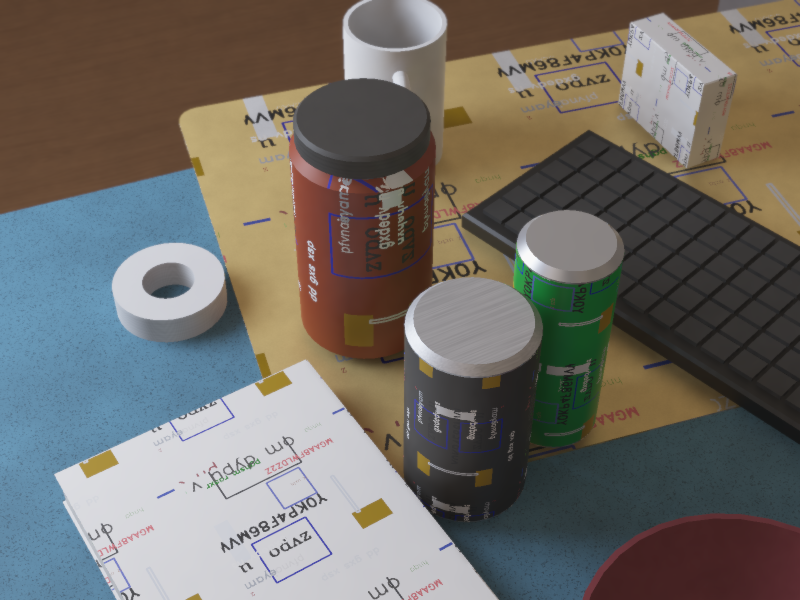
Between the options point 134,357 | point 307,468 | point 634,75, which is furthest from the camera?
point 634,75

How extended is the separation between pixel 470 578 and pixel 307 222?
0.684ft

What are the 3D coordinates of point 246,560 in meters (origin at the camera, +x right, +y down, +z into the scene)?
(-0.075, 0.128, 0.622)

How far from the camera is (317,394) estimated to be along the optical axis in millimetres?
699

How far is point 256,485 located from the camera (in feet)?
2.15

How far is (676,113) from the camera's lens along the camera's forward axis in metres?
0.87

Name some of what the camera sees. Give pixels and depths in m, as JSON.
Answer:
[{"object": "box", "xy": [676, 89], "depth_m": 0.859}, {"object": "can", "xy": [469, 396], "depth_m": 0.594}]

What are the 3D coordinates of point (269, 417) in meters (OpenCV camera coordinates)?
(-0.071, 0.064, 0.687)

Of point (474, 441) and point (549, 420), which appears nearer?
point (474, 441)

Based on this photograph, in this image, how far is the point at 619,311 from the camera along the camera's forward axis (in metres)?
0.76

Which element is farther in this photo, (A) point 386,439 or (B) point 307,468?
(A) point 386,439

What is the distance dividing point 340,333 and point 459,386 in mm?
157

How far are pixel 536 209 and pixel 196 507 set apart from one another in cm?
30.8

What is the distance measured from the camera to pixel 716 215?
81.8 centimetres

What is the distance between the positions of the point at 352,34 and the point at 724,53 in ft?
1.08

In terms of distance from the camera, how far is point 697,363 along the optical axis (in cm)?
73.2

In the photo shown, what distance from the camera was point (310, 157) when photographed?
25.85 inches

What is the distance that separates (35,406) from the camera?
72.6cm
